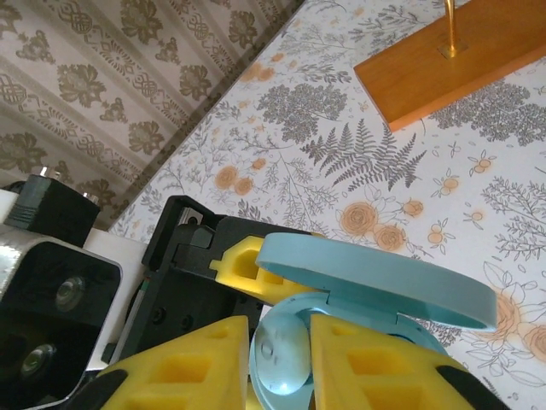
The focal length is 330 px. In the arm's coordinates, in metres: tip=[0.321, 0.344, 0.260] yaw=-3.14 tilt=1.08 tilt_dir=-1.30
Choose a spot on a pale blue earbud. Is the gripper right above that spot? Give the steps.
Pale blue earbud: at (281, 359)
Where the gripper would land: (290, 336)
Offset right in the image ≈ -0.003 m
Offset up in the image ≈ -0.006 m
Image right, in the arm's axes = (cos(yaw), sin(yaw)) = (cos(-3.14), sin(-3.14)) = (-1.000, -0.002)
Image up, in the arm's axes = (-sin(yaw), cos(yaw)) = (0.002, -1.000)
Move = offset right × image right + offset up × image up = -0.003 × (-1.000, -0.002) + (-0.006) × (0.002, -1.000) = (0.003, 0.006) m
Target = tip + move = (0.321, 0.344) + (0.003, 0.006) = (0.324, 0.350) m
Distance to move = √(0.003² + 0.006²) = 0.007 m
Lined up (within 0.02 m)? 0.007 < 0.02, so yes
